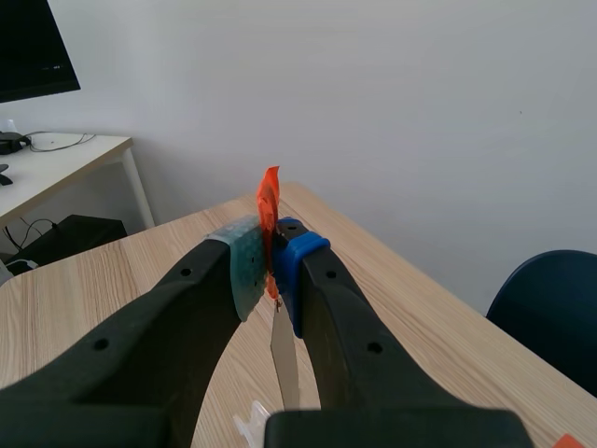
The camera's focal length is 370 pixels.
Camera distance of point column 232, row 321? Round it.
11cm or so.

I'm wondering how far point column 150, row 93 is from point column 144, row 53. Round it.
Best guess: 11cm.

40cm — is point column 144, row 53 closer than that to the camera?
nope

What's the z-distance of point column 146, row 32 from the camera? Round it.
It's about 95cm away.

Depth comparison between point column 150, row 93 and point column 382, row 347: which is farther?
Point column 150, row 93 is further.

At what distance from the camera does point column 391, row 69 appear? Round it.
It's 86cm away.

In this picture, how far from the camera is point column 18, row 30? Round it.
Estimated at 88cm.

